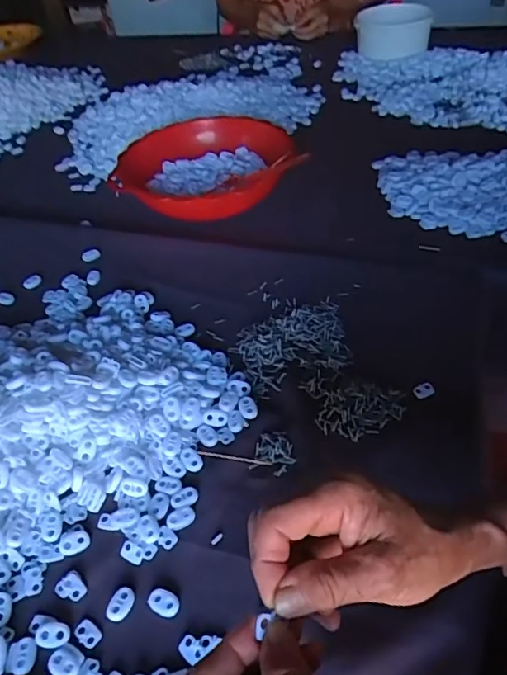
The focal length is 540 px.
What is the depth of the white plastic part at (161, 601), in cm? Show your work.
Opposite edges: (149, 595), (178, 611)
Actual size: about 2.3 cm
Apparent size = sqrt((178 - 149)^2 + (611 - 595)^2) = 33 px
Depth = focal length * actual size / apparent size = 540 * 2.3 / 33 = 37.6 cm
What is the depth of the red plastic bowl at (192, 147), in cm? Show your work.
Opposite edges: (118, 192), (308, 154)
Actual size: about 26.3 cm
Apparent size = sqrt((308 - 118)^2 + (192 - 154)^2) = 194 px
Depth = focal length * actual size / apparent size = 540 * 26.3 / 194 = 73.2 cm
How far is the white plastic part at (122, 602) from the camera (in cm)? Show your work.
Opposite edges: (130, 588), (110, 621)
Actual size: about 2.7 cm
Apparent size = sqrt((130 - 110)^2 + (621 - 588)^2) = 39 px
Depth = focal length * actual size / apparent size = 540 * 2.7 / 39 = 37.4 cm
